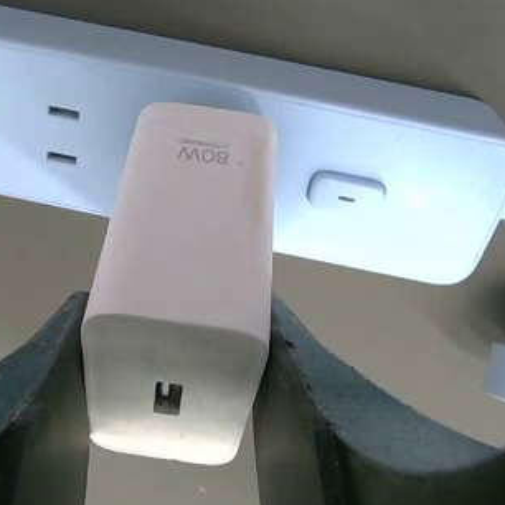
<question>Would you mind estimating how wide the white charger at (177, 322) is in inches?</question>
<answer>1.2</answer>
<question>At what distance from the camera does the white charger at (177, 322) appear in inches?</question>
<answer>4.2</answer>
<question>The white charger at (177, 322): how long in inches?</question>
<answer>2.8</answer>
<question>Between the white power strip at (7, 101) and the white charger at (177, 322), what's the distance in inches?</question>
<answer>2.9</answer>
